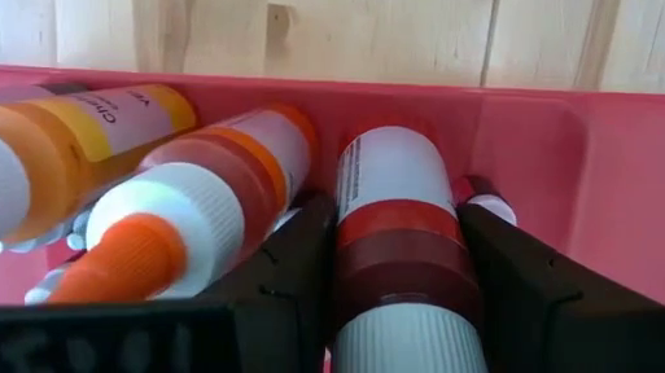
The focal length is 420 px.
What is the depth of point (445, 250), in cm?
8.2
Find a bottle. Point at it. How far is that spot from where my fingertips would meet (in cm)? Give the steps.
Where the fingertips would meet: at (399, 217), depth ~ 11.0 cm
Bottle: at (35, 153), depth ~ 9.7 cm
Forward = object depth - fingertip depth = 9.7 - 11.0 = -1.3 cm
Right of the fingertips ~ -8.6 cm
Down from the fingertips ~ -1.7 cm
Total distance = sqrt(forward**2 + right**2 + down**2) = sqrt((-1.3)**2 + (-8.6)**2 + (-1.7)**2) = 8.9 cm
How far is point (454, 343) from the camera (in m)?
0.069
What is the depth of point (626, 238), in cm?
17.2
